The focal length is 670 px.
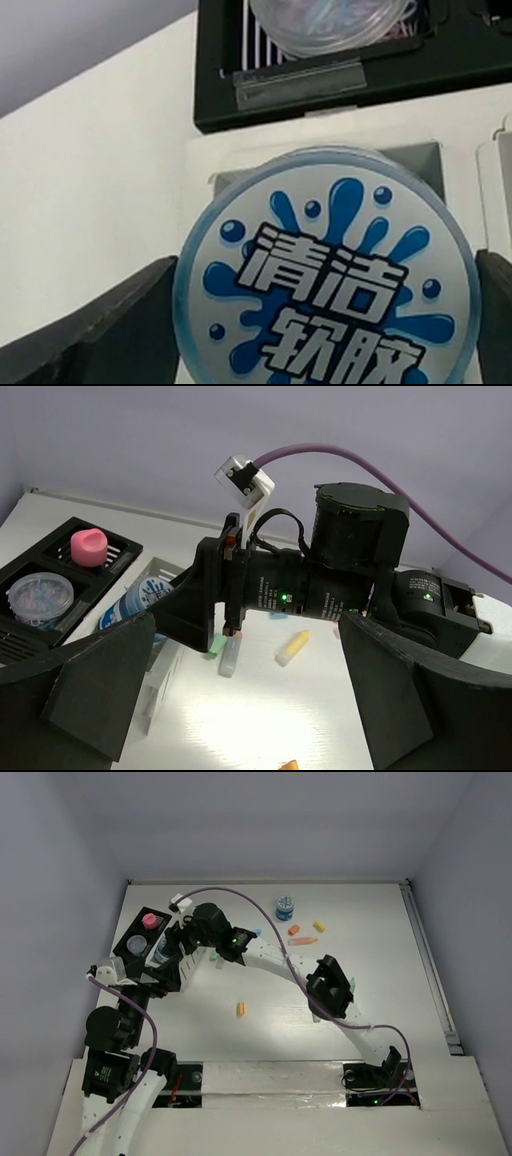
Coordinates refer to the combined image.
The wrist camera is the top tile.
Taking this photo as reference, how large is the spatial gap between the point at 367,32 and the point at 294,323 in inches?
4.89

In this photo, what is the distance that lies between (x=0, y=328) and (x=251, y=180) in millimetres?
305

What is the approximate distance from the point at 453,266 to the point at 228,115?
0.118 metres

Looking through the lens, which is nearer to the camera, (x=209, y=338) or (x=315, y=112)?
(x=209, y=338)

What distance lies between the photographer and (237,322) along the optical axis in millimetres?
133

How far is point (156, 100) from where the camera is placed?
41.2 cm

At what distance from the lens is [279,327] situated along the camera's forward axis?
132 mm

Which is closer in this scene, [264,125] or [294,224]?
[294,224]

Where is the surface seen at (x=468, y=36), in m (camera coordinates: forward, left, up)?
(0.204, -0.067, 0.049)

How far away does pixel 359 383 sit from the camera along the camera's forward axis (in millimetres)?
130

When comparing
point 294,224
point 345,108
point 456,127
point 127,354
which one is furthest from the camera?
point 345,108

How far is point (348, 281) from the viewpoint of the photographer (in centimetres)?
12.9

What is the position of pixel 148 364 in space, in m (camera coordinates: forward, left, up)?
(0.121, 0.019, -0.030)

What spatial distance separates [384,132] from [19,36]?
303mm

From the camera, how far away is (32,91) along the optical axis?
47.4 centimetres

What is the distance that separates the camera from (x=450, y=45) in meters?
0.206

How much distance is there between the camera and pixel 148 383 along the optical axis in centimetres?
12.1
